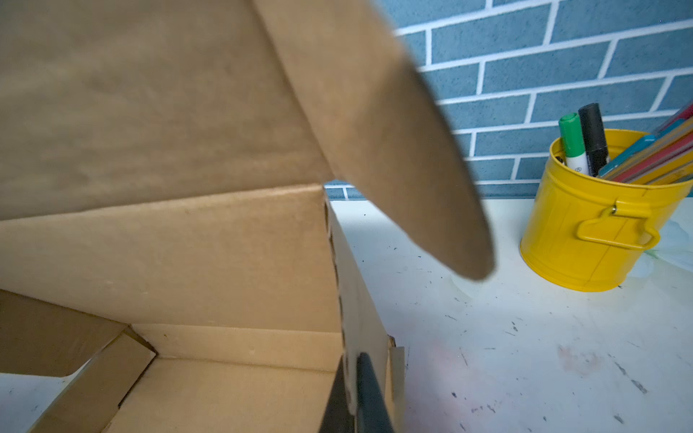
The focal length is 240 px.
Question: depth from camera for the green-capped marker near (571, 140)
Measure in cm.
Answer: 23.1

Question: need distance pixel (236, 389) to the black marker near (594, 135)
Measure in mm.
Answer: 411

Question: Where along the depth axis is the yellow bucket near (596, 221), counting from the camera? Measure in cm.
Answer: 20.0

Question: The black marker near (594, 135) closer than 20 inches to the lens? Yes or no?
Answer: Yes

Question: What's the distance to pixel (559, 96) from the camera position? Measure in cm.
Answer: 30.5

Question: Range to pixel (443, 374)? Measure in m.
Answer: 0.217

